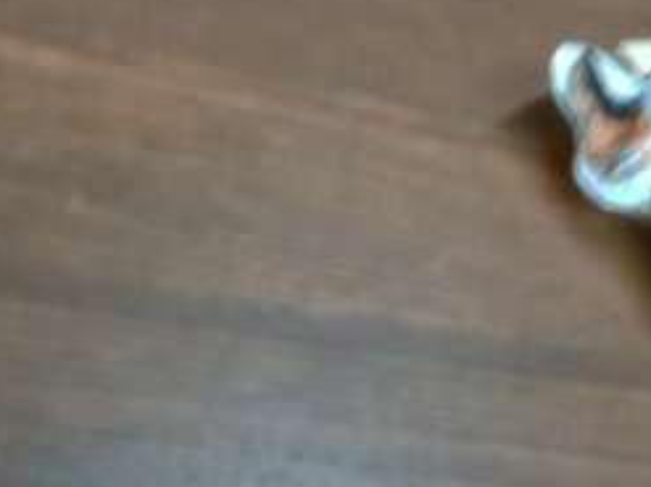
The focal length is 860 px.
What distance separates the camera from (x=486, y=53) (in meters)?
0.277

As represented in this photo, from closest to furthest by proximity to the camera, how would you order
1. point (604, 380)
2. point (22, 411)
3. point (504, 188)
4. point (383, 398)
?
point (22, 411), point (383, 398), point (604, 380), point (504, 188)

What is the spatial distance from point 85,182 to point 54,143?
0.045ft

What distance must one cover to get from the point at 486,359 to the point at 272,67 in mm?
103

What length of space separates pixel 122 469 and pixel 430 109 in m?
0.138

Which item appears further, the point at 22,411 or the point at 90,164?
the point at 90,164

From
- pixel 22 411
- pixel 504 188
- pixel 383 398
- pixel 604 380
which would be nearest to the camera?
pixel 22 411

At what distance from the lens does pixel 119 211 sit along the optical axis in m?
0.206

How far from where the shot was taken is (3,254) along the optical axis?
19.2cm

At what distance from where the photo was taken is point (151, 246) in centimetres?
20.3

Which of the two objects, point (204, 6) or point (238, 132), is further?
point (204, 6)

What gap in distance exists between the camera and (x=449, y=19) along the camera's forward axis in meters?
0.282

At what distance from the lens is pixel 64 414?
0.580 ft

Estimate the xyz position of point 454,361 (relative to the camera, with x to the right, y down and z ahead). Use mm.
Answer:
(32, 29, 209)

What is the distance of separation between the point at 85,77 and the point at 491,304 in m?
0.121

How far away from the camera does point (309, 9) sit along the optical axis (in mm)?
265

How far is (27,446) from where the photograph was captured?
171 mm

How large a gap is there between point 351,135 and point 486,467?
97mm

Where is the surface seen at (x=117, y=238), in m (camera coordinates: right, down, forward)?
(-0.048, -0.001, 0.202)

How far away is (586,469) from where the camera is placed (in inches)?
7.99

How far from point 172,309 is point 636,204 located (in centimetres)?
13.2

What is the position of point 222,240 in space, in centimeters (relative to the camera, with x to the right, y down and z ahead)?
(-2.5, -0.1, 21.0)

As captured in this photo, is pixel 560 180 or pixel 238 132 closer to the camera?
pixel 238 132
